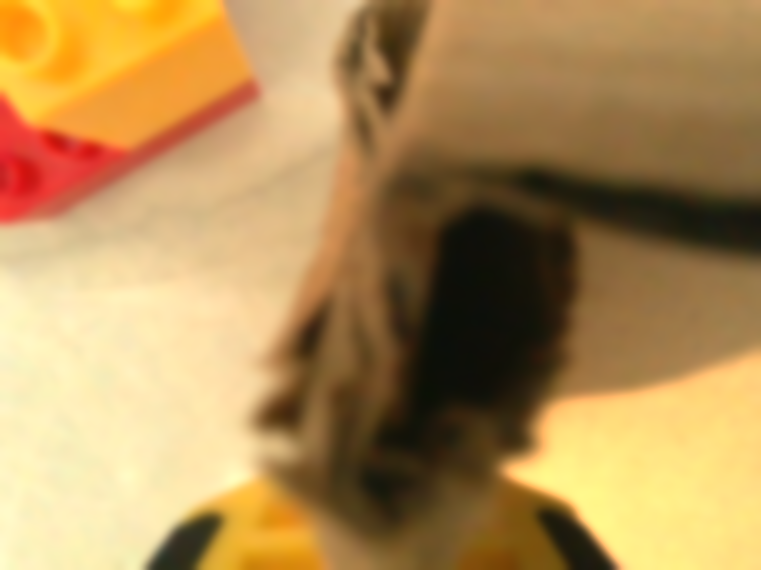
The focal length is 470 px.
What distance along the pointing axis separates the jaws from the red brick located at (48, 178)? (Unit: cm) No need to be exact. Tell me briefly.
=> 3 centimetres.
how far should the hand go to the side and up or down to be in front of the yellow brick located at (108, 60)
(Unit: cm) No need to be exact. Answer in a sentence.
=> Go 4 centimetres left and 7 centimetres up.
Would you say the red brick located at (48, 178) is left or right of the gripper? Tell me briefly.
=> Left, no doubt.
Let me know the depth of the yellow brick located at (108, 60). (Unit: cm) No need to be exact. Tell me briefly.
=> Estimated at 6 centimetres.
